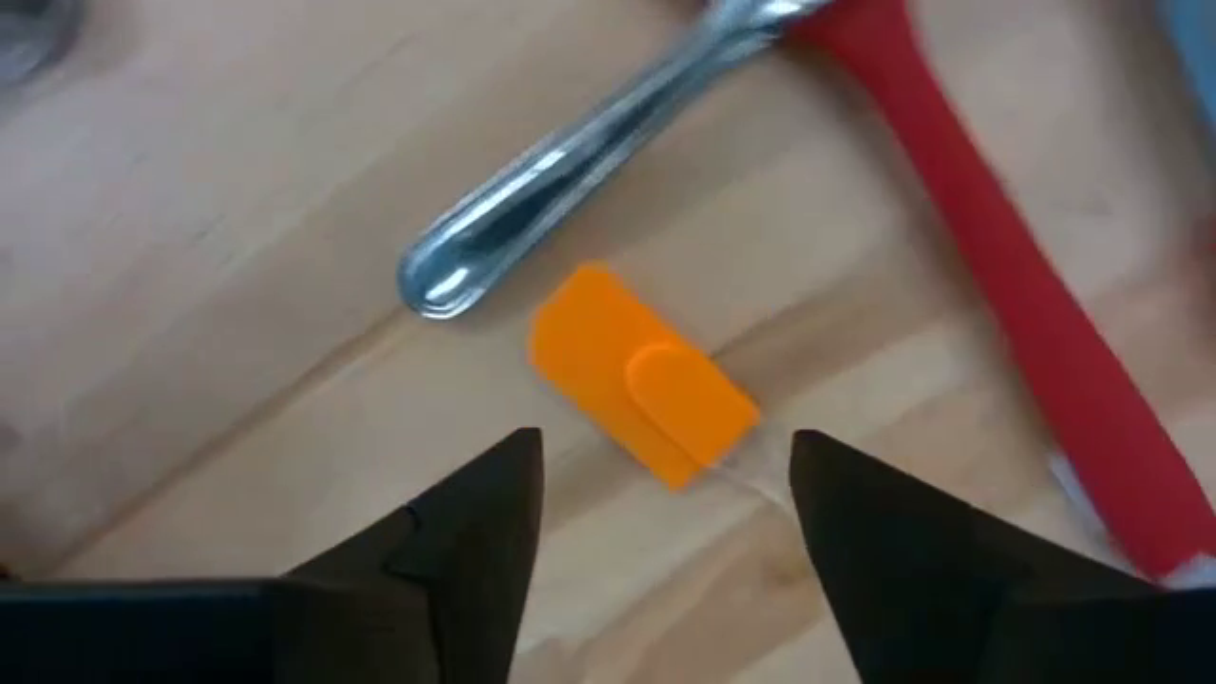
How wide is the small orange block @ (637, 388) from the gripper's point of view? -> 1.2 in
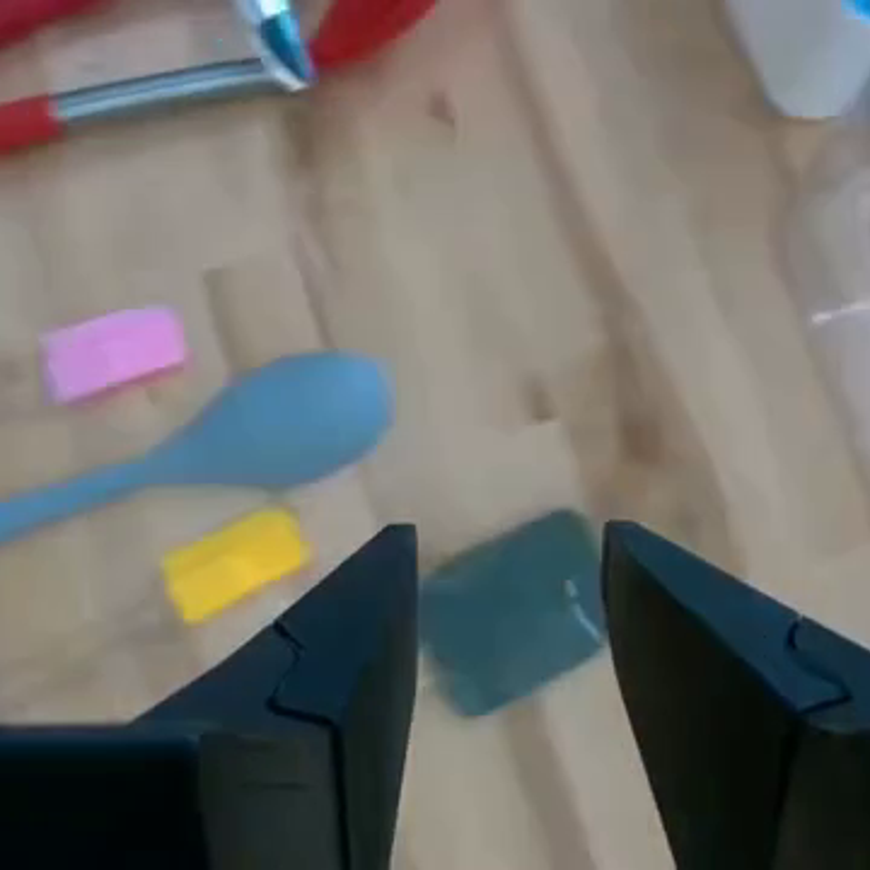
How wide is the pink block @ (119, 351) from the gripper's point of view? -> 1.3 in
